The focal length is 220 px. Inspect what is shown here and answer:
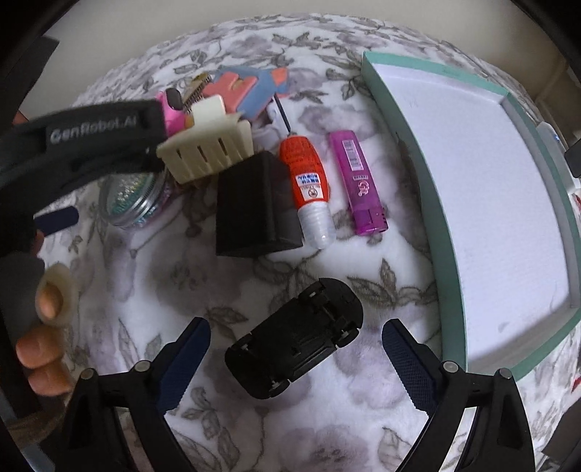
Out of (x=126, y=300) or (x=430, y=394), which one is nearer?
(x=430, y=394)

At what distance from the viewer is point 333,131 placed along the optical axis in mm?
152

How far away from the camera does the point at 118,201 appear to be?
0.130 m

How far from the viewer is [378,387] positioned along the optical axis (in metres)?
0.112

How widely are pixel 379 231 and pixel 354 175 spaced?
0.126 feet

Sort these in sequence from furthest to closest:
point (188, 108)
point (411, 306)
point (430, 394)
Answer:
1. point (188, 108)
2. point (411, 306)
3. point (430, 394)

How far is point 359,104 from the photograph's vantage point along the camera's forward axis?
157 mm

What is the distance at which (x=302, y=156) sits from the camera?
128 millimetres

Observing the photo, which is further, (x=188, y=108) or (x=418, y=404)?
(x=188, y=108)

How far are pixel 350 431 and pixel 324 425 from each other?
0.059 feet

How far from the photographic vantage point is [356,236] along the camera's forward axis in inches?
5.28

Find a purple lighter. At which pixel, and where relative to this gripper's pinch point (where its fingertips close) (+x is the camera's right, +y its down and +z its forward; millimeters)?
[359, 181], offset (39, -83, 1)

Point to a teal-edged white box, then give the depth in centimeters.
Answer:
(483,203), 12.7 centimeters

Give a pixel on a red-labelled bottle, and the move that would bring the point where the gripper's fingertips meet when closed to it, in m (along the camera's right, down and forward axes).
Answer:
(309, 181), offset (0.007, -0.079, -0.005)

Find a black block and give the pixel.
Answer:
(258, 207)

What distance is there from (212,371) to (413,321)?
0.131 m

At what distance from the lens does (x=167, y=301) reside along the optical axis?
136mm

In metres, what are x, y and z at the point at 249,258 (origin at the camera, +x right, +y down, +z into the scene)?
(-0.028, 0.002, 0.137)

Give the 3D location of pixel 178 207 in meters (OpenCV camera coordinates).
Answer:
(-0.088, -0.036, 0.151)

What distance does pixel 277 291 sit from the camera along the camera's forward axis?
0.131 m

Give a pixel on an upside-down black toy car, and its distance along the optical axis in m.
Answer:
(296,350), 0.100 m

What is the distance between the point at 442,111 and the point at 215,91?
0.205 metres
